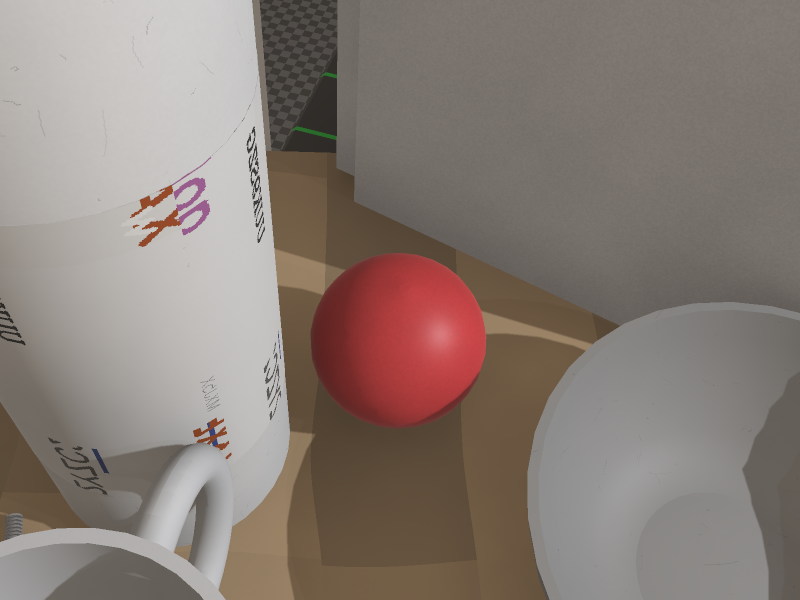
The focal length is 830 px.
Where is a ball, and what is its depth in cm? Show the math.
Pixel: (398, 340)
Edges: (311, 341), (485, 341)
Apparent size = 485 - 311 = 174 px
Actual size: about 5.4 cm
Depth = focal length * actual size / apparent size = 830 * 5.4 / 174 = 25.8 cm
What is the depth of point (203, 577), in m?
0.15
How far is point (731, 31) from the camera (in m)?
0.21
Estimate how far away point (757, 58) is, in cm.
21.5
